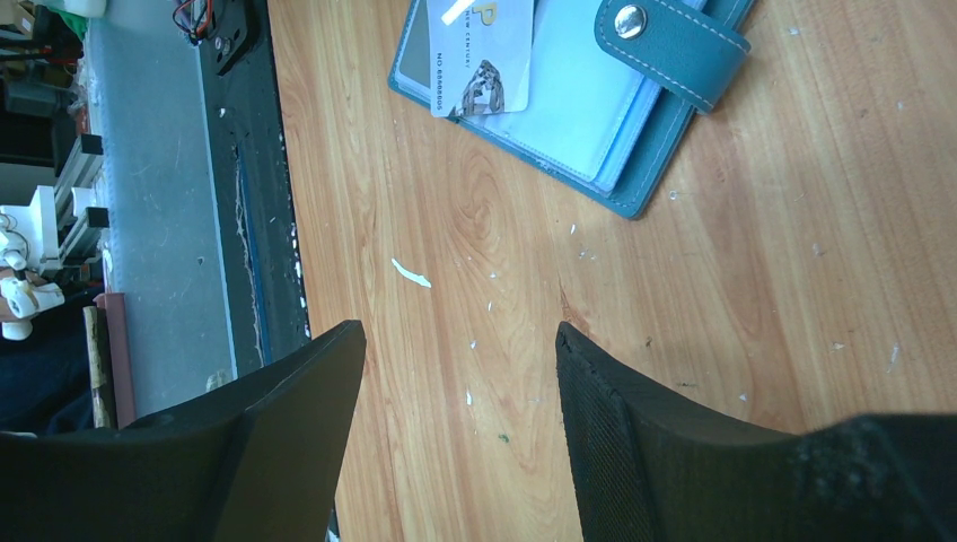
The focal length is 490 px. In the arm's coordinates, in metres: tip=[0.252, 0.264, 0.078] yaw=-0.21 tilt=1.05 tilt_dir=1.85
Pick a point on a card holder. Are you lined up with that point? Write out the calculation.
Card holder: pixel (673, 42)
Going straight down, the gripper lands at: (558, 317)
Error right in the image: about 0.055 m
Error up in the image: about 0.084 m
Image right, in the arm's axes = (cos(yaw), sin(yaw)) = (cos(-0.21), sin(-0.21)) = (0.978, -0.208)
Image up, in the arm's axes = (-sin(yaw), cos(yaw)) = (0.208, 0.978)
Move = error right * image right + error up * image up = 0.055 * (0.978, -0.208) + 0.084 * (0.208, 0.978) = (0.071, 0.071) m
Goal = tip + move = (0.252, 0.264) + (0.071, 0.071) = (0.323, 0.335) m
Distance to move = sqrt(0.071^2 + 0.071^2) = 0.100 m
Lined up (within 0.02 m)? 0.100 >= 0.02, so no
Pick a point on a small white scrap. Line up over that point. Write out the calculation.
Small white scrap: pixel (406, 273)
Going straight down, the gripper lands at: (558, 317)
Error right in the image: about -0.095 m
Error up in the image: about 0.017 m
Image right, in the arm's axes = (cos(yaw), sin(yaw)) = (cos(-0.21), sin(-0.21)) = (0.978, -0.208)
Image up, in the arm's axes = (-sin(yaw), cos(yaw)) = (0.208, 0.978)
Move = error right * image right + error up * image up = -0.095 * (0.978, -0.208) + 0.017 * (0.208, 0.978) = (-0.089, 0.036) m
Goal = tip + move = (0.252, 0.264) + (-0.089, 0.036) = (0.163, 0.300) m
Distance to move = sqrt((-0.089)^2 + 0.036^2) = 0.096 m
Already lined up (within 0.02 m)? 0.096 >= 0.02, so no
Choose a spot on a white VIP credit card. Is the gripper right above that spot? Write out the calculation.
White VIP credit card: pixel (480, 28)
Going straight down, the gripper lands at: (558, 317)
Error right in the image: about -0.030 m
Error up in the image: about 0.120 m
Image right, in the arm's axes = (cos(yaw), sin(yaw)) = (cos(-0.21), sin(-0.21)) = (0.978, -0.208)
Image up, in the arm's axes = (-sin(yaw), cos(yaw)) = (0.208, 0.978)
Move = error right * image right + error up * image up = -0.030 * (0.978, -0.208) + 0.120 * (0.208, 0.978) = (-0.004, 0.124) m
Goal = tip + move = (0.252, 0.264) + (-0.004, 0.124) = (0.248, 0.388) m
Distance to move = sqrt((-0.004)^2 + 0.124^2) = 0.124 m
Lined up (within 0.02 m)? 0.124 >= 0.02, so no
